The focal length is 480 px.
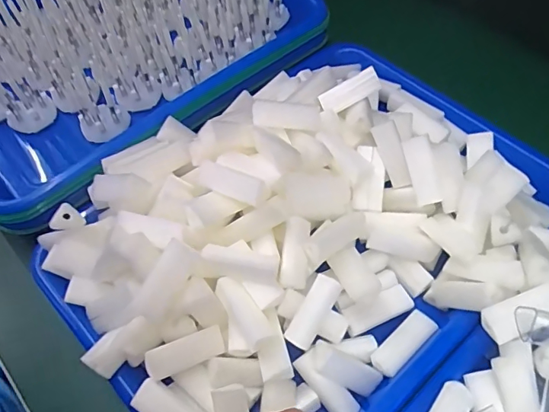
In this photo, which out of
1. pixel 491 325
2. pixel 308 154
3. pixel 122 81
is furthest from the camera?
pixel 122 81

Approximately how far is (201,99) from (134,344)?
0.201 m

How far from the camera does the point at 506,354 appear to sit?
26.4 centimetres

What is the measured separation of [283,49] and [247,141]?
0.133 m

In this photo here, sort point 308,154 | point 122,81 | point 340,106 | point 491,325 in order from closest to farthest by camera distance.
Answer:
point 491,325, point 308,154, point 340,106, point 122,81

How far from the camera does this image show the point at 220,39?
1.412ft

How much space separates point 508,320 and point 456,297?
3.8 cm

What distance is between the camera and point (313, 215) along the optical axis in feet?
1.058

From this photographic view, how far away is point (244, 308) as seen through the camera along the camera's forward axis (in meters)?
0.288

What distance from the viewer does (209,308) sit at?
286mm

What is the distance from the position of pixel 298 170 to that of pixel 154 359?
0.467 feet

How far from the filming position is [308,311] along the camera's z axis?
296mm

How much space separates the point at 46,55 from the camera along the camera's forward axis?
41.9 centimetres

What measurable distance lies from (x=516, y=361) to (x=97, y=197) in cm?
27.1

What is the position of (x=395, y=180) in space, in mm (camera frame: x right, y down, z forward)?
(84, -17, 337)

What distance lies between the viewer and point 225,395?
27.7 cm

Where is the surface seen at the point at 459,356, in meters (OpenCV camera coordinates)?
(0.109, 0.089, 0.282)

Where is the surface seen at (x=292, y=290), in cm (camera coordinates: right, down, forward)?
(1.1, 5.4, 30.5)

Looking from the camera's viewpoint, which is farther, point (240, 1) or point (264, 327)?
point (240, 1)

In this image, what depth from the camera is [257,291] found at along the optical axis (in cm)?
29.0

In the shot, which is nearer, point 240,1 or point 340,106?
point 340,106

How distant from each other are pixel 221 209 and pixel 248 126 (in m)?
0.063

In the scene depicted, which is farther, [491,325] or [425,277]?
[425,277]
